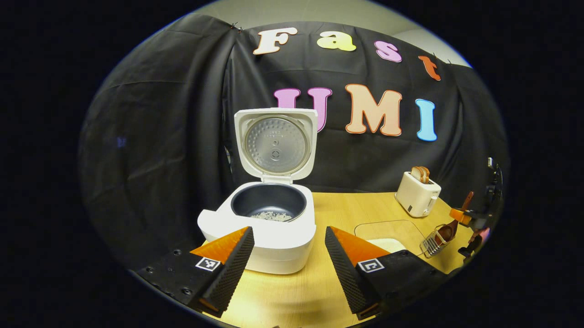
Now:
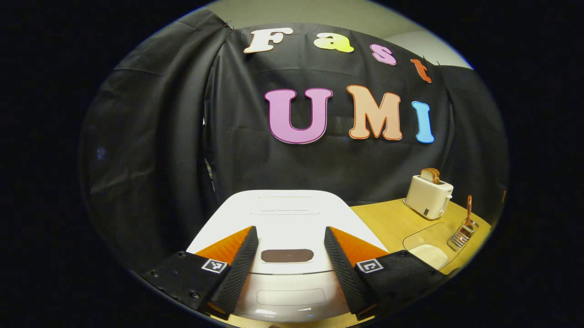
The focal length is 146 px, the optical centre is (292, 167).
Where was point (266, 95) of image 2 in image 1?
[275, 94]
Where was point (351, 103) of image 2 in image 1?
[349, 100]
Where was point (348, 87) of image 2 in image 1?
[347, 86]
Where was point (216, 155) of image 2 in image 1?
[234, 144]
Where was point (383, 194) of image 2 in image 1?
[379, 185]
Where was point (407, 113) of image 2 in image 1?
[409, 111]
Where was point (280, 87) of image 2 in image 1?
[286, 86]
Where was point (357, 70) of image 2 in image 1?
[358, 68]
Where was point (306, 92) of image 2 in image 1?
[309, 91]
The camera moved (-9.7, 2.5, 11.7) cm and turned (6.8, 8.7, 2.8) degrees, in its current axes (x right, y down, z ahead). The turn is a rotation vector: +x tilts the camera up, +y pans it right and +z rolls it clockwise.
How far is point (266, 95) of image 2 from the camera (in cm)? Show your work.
In image 1: (275, 94)
Lens distortion: too large to triangulate
Depth by eye ≈ 58.8 cm
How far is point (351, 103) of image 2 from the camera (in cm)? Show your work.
In image 1: (349, 100)
Lens distortion: too large to triangulate
Depth by eye ≈ 56.5 cm
